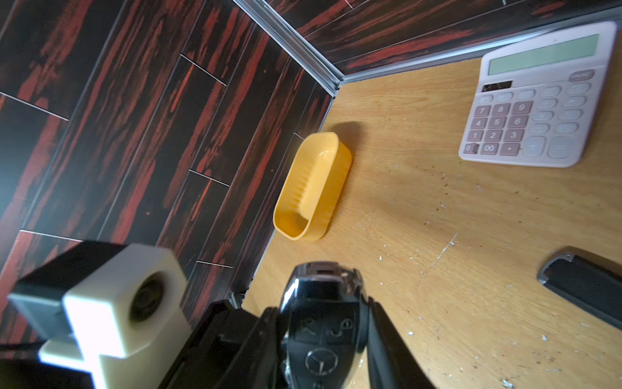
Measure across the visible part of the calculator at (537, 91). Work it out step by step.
Physical size ≈ 15.7 cm
Edges: (519, 164), (553, 32)
Size in the image = √((553 - 519)² + (164 - 32)²) = 136 px
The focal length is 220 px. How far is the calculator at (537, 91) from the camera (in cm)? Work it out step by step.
Depth = focal length × physical size / size in the image = 220 × 15.7 / 136 = 25.4 cm
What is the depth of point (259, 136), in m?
0.647
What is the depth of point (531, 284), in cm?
23.2
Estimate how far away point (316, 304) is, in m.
0.080
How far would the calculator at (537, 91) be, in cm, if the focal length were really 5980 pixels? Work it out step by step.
Depth = focal length × physical size / size in the image = 5980 × 15.7 / 136 = 690.3 cm
